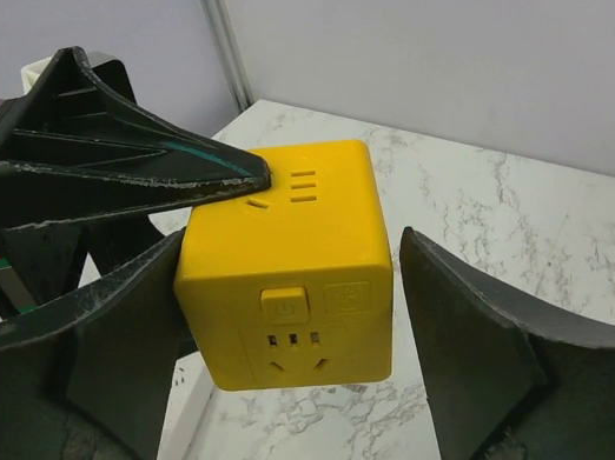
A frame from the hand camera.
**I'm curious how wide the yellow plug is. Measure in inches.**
2 inches

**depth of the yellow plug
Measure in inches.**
5 inches

